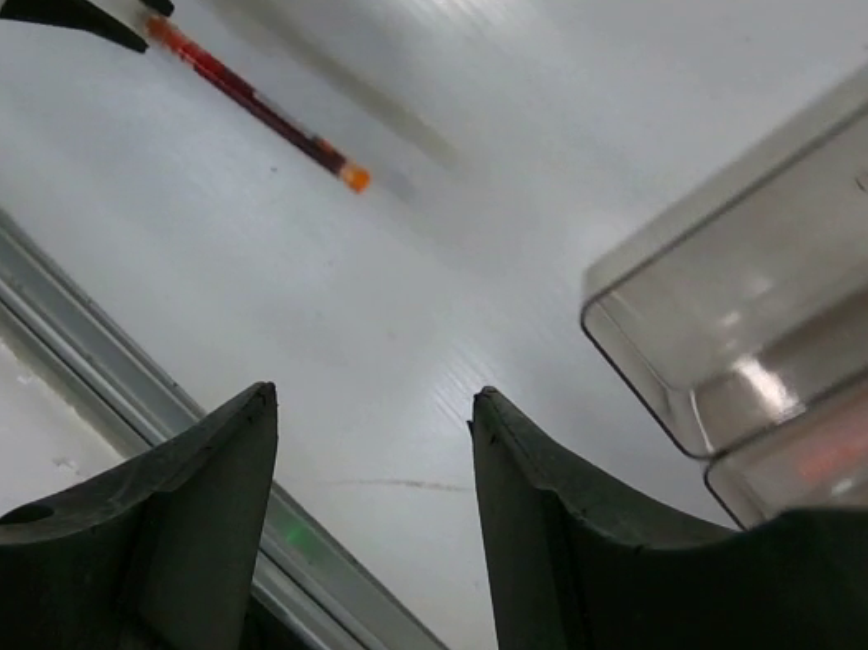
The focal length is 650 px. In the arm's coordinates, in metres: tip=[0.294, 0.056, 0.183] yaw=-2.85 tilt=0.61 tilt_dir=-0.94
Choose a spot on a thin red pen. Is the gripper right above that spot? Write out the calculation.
Thin red pen: pixel (160, 30)
Where the gripper would land: (471, 253)
Offset right in the picture: about -0.126 m
Offset up in the picture: about 0.097 m
Picture right, in the arm's axes = (cos(yaw), sin(yaw)) = (cos(-2.85), sin(-2.85)) = (-0.958, -0.287)
Picture up, in the arm's axes = (-sin(yaw), cos(yaw)) = (0.287, -0.958)
Move = offset right * picture right + offset up * picture up = -0.126 * (-0.958, -0.287) + 0.097 * (0.287, -0.958) = (0.149, -0.057) m
New position = tip + move = (0.294, 0.056) + (0.149, -0.057) = (0.443, -0.001) m
Length of the move = sqrt(0.149^2 + (-0.057)^2) = 0.160 m
Lined up (within 0.02 m)? 0.160 >= 0.02, so no
